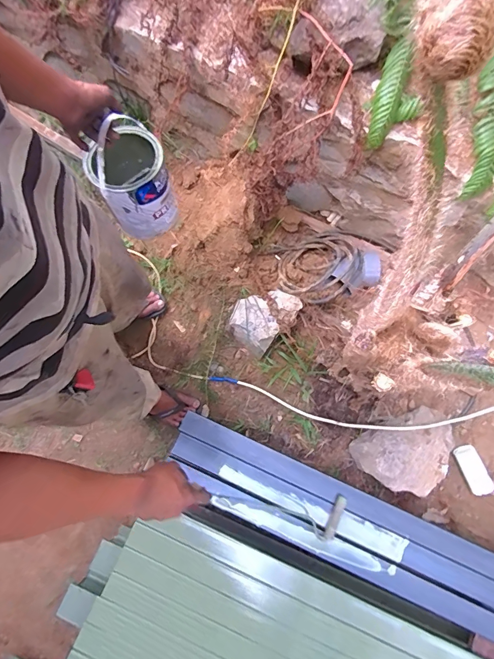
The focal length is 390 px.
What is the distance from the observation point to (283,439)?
126.3 cm

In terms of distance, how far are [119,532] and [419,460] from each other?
91.1 cm

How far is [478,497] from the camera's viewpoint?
124.0 cm

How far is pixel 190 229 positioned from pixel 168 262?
0.14 meters

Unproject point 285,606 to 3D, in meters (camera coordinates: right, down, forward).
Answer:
(0.092, 0.655, 0.923)

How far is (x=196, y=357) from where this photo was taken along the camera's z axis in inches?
52.63

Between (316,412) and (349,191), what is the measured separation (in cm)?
70.8

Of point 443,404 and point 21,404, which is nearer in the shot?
point 21,404

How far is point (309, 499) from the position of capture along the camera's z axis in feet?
3.23

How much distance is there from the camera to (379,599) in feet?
3.30

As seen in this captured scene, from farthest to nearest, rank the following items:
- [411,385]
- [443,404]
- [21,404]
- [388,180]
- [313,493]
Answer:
1. [443,404]
2. [388,180]
3. [313,493]
4. [411,385]
5. [21,404]

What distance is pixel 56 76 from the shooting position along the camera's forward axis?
0.57 metres

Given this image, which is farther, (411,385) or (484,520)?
(484,520)

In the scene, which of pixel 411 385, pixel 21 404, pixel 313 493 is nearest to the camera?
pixel 21 404

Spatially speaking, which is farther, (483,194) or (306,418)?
(306,418)

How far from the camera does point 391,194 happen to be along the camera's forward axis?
1.17 m

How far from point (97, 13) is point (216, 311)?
0.92m

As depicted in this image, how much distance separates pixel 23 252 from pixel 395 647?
3.743 ft

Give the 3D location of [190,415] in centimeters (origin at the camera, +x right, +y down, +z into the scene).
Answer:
(-15.0, 22.7, 103.6)

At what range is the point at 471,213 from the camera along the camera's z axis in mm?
1092

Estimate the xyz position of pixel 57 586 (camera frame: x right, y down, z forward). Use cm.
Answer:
(-57.4, 78.3, 120.0)

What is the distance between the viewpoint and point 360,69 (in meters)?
1.04

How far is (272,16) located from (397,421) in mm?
1107
